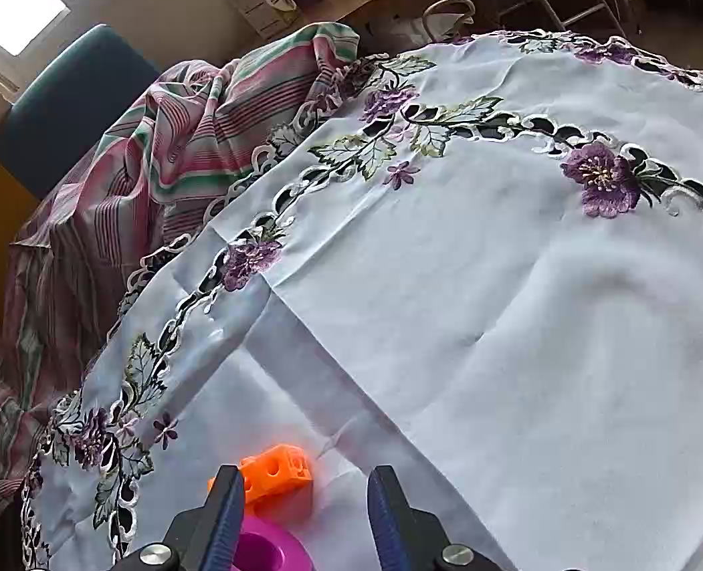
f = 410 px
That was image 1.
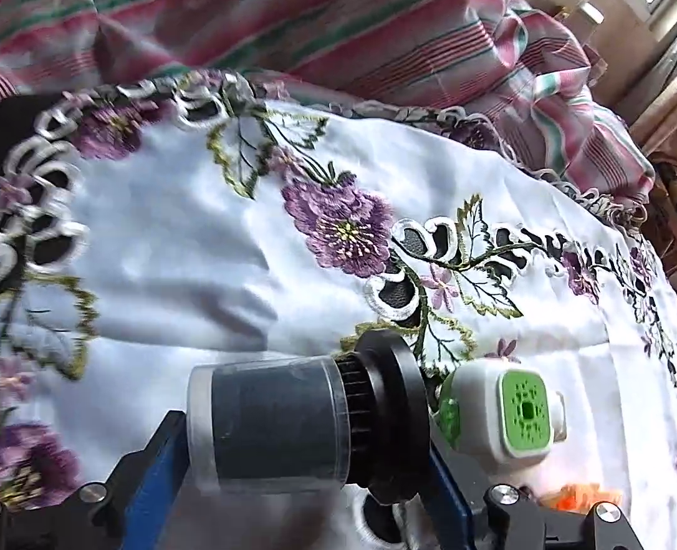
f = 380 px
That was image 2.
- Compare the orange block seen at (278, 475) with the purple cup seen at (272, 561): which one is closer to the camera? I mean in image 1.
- the purple cup
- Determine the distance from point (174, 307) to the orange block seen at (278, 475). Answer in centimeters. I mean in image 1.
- 23.0 cm
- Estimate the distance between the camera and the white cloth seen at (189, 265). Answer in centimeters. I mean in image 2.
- 15.4 cm
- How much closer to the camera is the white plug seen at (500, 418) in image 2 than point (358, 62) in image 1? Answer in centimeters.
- 31.9 cm
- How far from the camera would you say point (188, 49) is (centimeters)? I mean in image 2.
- 32.3 cm
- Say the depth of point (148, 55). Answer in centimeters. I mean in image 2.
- 29.4 cm
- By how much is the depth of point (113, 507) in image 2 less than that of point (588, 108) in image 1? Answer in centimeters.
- 19.6 cm
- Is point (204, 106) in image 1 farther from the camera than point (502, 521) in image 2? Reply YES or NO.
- YES
